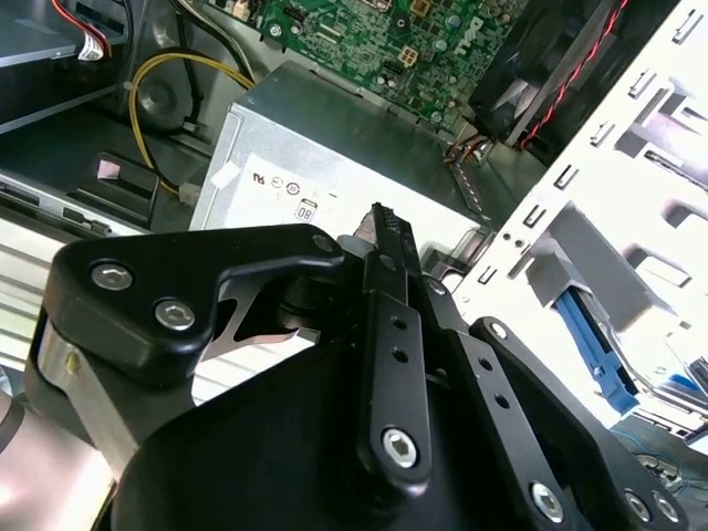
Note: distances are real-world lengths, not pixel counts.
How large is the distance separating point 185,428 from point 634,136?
0.385 m

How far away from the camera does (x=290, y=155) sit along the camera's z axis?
20.7cm

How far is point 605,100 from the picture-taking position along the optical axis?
0.569ft

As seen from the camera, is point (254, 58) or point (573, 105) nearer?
point (573, 105)

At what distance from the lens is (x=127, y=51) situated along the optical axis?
31.0 centimetres

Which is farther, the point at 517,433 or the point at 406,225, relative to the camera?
the point at 406,225

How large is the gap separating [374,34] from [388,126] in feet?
0.212

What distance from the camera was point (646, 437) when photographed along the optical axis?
1.738 m

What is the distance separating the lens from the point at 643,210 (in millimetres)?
373

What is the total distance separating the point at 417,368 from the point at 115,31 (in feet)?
1.125

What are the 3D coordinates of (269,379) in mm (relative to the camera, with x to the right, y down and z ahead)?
(-14, 20, 75)

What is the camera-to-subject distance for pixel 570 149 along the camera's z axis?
18.5 centimetres

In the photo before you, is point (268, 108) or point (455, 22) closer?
point (268, 108)

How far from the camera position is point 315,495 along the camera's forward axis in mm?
60

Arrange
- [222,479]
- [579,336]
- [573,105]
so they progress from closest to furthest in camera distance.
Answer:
[222,479] < [573,105] < [579,336]

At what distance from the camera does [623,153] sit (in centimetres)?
34.8

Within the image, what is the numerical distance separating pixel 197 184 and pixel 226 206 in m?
0.114

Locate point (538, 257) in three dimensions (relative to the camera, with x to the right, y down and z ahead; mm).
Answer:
(172, -5, 404)

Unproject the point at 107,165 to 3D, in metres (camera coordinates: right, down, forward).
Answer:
(-0.122, -0.049, 0.216)

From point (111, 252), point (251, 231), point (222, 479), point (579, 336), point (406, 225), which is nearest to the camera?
point (222, 479)

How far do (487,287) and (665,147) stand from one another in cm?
23.6

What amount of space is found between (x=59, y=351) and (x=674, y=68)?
21.6 centimetres

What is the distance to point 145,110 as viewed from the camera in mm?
342
